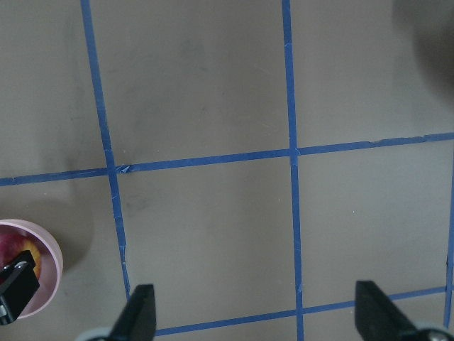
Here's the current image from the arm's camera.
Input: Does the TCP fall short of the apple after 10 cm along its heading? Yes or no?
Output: yes
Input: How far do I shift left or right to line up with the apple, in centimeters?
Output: left by 26.1 cm
